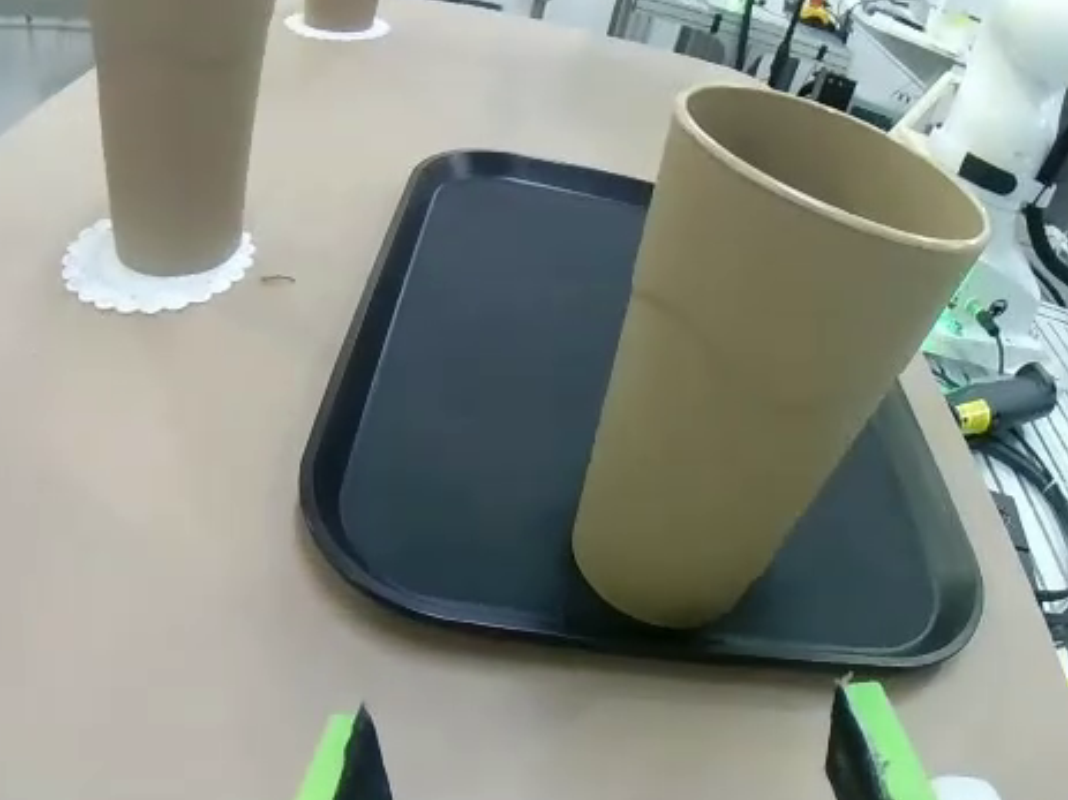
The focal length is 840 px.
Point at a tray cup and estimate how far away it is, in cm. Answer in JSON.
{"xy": [808, 245], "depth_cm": 16.3}
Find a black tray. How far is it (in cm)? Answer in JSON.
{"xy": [450, 441], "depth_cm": 31.3}
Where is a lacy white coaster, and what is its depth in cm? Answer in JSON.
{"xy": [98, 277], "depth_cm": 33.4}
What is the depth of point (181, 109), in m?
0.29
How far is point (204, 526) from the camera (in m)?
0.26
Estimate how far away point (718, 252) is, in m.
0.18
